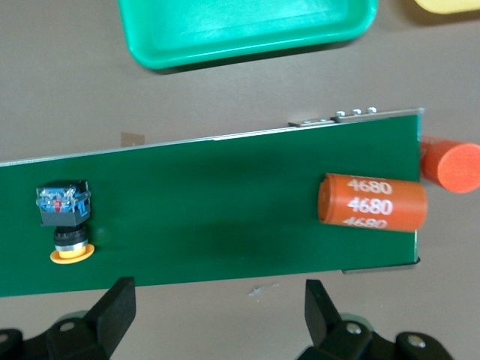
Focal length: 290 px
fingertip closer (the orange cylinder located at column 357, row 202 or the green tray located at column 169, row 33): the orange cylinder
